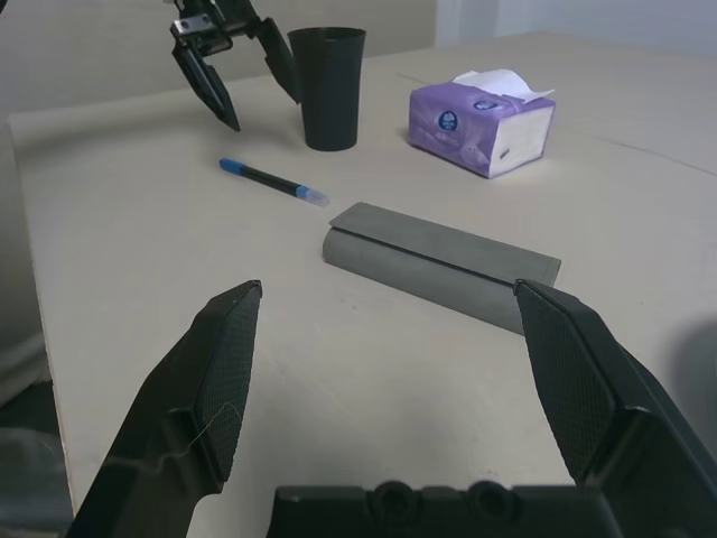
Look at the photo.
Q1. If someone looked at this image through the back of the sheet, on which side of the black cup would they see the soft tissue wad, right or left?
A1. Left.

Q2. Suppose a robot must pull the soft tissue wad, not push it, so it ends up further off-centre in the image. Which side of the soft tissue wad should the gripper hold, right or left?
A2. Right.

